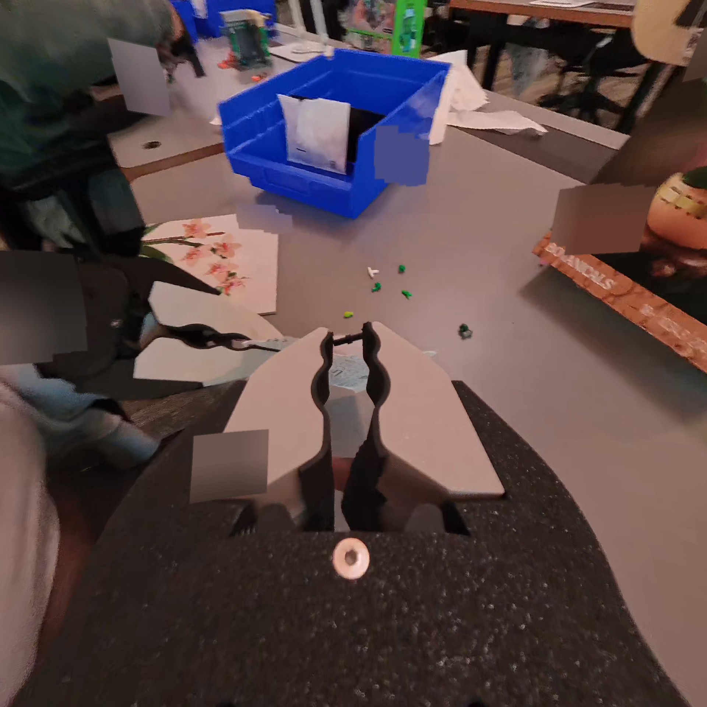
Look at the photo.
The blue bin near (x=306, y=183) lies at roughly 37.8 cm from the camera.
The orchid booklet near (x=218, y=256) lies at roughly 37.1 cm from the camera.
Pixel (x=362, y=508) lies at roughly 20.4 cm from the camera.
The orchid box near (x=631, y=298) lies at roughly 24.2 cm from the camera.
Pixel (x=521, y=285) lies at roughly 32.0 cm from the camera.
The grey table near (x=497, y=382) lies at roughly 25.6 cm from the camera.
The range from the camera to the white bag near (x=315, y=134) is 43.6 cm.
